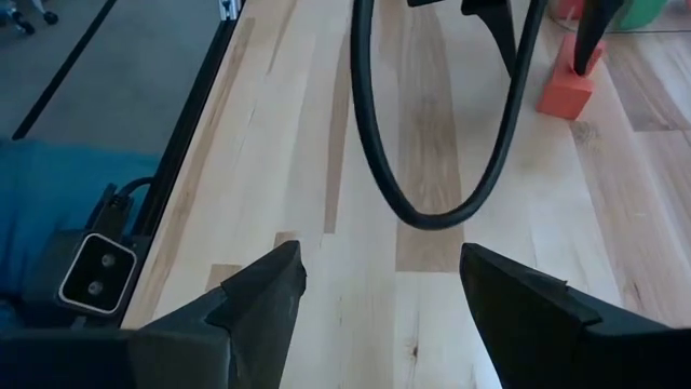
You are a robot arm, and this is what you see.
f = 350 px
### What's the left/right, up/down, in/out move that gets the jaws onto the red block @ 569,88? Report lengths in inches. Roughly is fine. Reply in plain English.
Go 6 inches to the right, 2 inches up and 7 inches forward.

